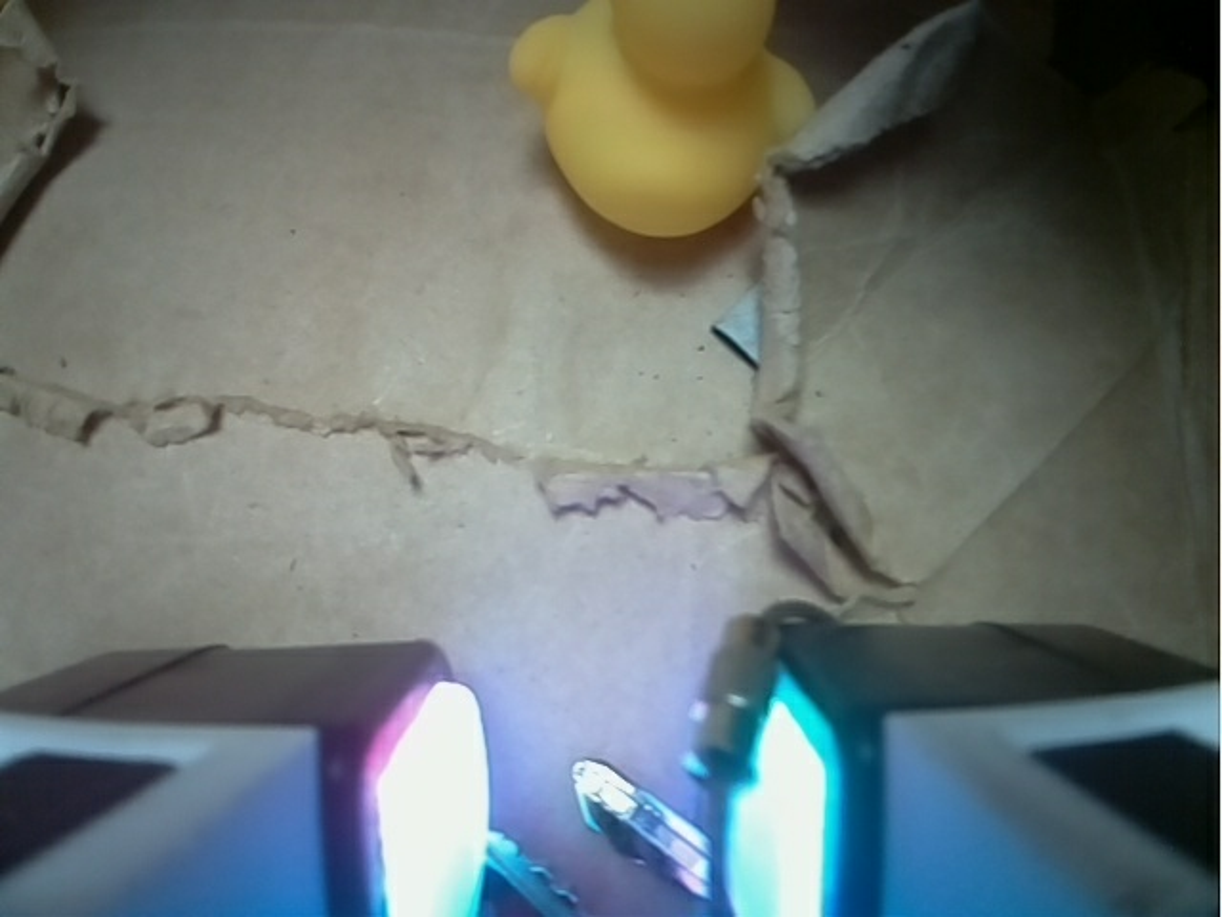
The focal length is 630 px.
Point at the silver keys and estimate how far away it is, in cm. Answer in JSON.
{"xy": [640, 820], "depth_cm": 6.3}
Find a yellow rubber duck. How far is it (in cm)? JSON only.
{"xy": [667, 115], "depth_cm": 6.9}
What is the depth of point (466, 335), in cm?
7.8
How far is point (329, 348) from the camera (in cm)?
7.7
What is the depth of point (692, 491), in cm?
7.3
